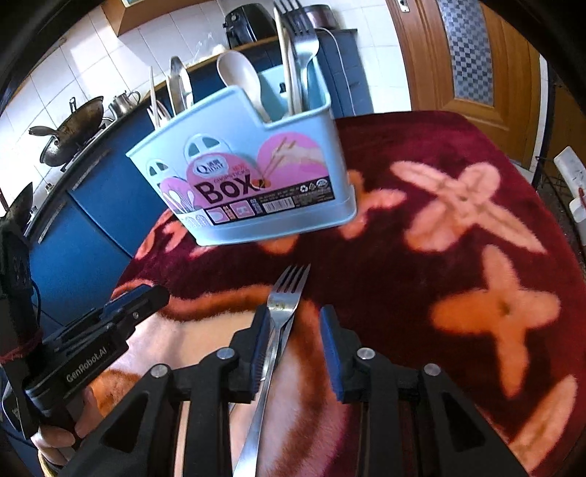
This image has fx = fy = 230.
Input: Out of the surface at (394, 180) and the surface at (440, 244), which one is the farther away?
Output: The surface at (394, 180) is the farther one.
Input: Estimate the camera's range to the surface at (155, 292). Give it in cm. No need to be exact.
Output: Looks like 15 centimetres.
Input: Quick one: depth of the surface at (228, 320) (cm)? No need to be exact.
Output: The depth is 17 centimetres.
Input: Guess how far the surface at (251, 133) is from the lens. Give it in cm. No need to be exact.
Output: I'd estimate 14 centimetres.
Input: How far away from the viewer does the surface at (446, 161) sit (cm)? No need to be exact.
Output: The surface at (446, 161) sits about 20 centimetres away.
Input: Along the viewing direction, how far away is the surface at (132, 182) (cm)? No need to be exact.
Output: Around 51 centimetres.
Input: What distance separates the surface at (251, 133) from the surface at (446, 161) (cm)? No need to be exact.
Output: Approximately 22 centimetres.
